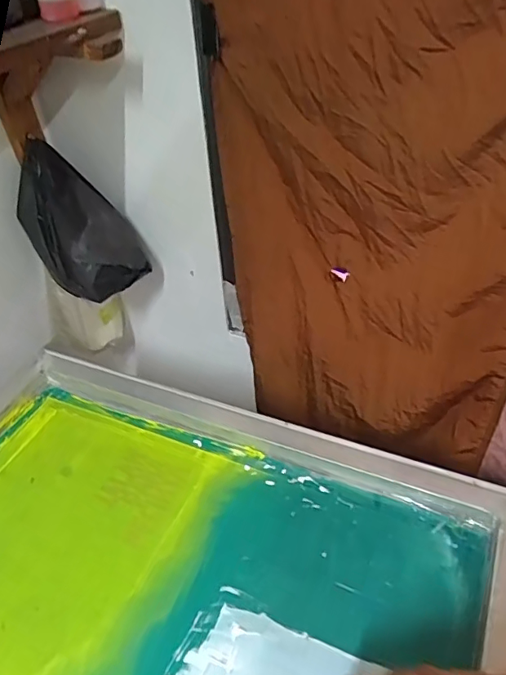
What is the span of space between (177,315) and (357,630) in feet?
2.031

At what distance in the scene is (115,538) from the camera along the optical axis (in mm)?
561

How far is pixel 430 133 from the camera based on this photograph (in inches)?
20.59

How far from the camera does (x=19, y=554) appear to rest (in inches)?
21.87

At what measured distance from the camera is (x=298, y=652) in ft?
1.525

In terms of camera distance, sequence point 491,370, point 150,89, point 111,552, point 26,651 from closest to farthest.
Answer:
point 26,651, point 111,552, point 491,370, point 150,89

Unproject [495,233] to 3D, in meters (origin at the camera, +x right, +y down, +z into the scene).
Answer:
(0.253, -0.109, 0.548)

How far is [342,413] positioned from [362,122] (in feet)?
1.484

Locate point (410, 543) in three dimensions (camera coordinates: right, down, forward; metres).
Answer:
(0.160, 0.209, 0.532)

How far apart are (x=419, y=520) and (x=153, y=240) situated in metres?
0.580

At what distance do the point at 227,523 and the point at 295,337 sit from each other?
0.347m

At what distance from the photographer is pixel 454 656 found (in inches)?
17.94

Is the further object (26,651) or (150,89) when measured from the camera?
(150,89)

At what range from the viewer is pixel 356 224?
64.9 cm

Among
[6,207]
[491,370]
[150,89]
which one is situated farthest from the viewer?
[6,207]

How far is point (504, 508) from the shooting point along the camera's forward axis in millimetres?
522

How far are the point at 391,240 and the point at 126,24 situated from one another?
16.54 inches

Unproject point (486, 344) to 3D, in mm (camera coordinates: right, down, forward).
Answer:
(269, 8, 604)

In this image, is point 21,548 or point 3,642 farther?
point 21,548

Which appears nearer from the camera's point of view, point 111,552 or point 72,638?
point 72,638

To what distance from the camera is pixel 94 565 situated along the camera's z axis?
0.542 meters

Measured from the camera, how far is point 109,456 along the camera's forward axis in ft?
2.126

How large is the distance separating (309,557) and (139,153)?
0.584 metres
